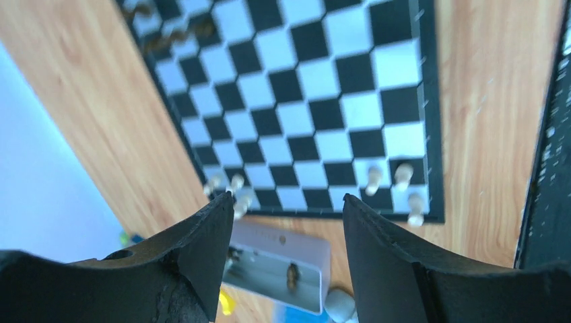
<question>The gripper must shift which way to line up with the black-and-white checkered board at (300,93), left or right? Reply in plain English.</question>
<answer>Horizontally, the black-and-white checkered board at (300,93) is offset from the gripper to the right.</answer>
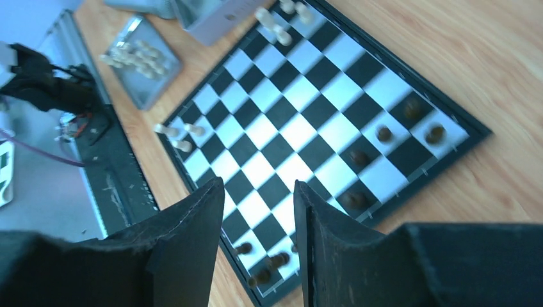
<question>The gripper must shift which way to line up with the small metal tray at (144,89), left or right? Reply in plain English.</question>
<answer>Horizontally, the small metal tray at (144,89) is offset from the gripper to the left.</answer>
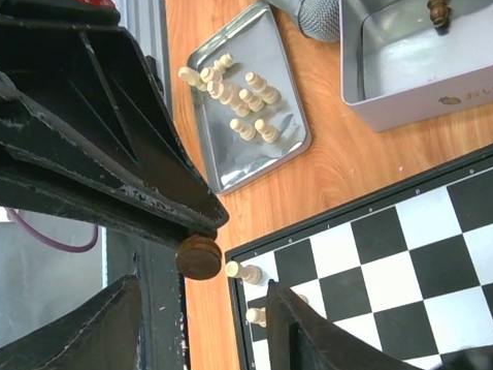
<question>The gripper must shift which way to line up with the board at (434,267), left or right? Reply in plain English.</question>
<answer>Horizontally, the board at (434,267) is offset from the gripper to the right.</answer>
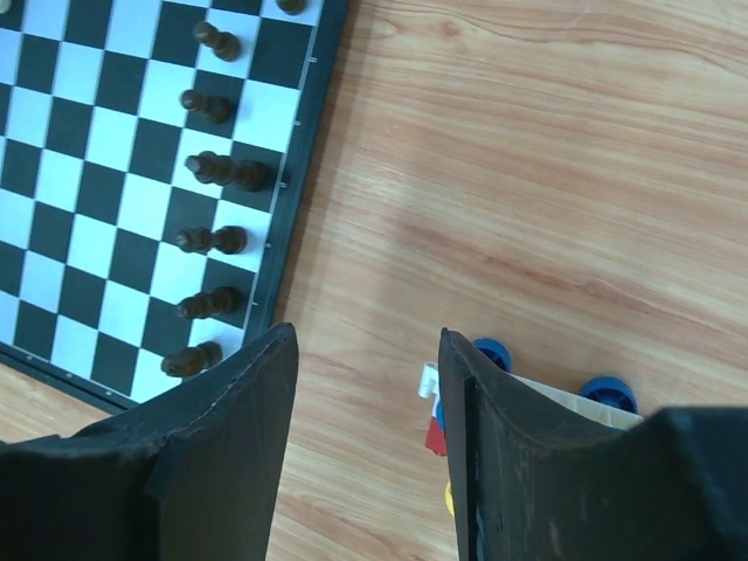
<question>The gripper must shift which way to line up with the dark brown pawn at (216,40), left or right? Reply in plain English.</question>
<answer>Horizontally, the dark brown pawn at (216,40) is offset from the gripper to the left.</answer>
